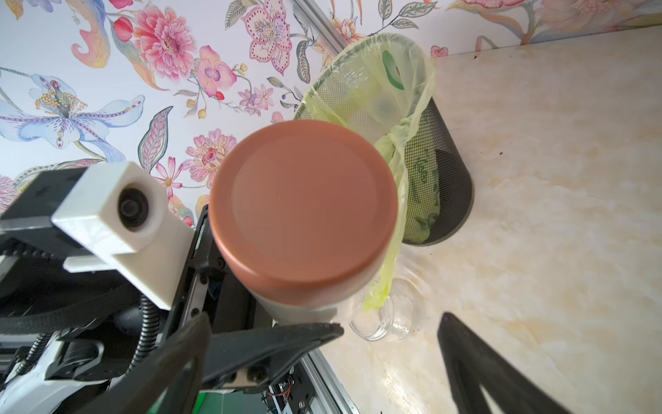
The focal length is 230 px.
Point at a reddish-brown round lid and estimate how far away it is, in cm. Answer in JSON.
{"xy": [313, 164], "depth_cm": 10.0}
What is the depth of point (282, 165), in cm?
9.9
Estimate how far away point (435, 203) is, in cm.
35.8
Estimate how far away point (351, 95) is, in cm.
38.0
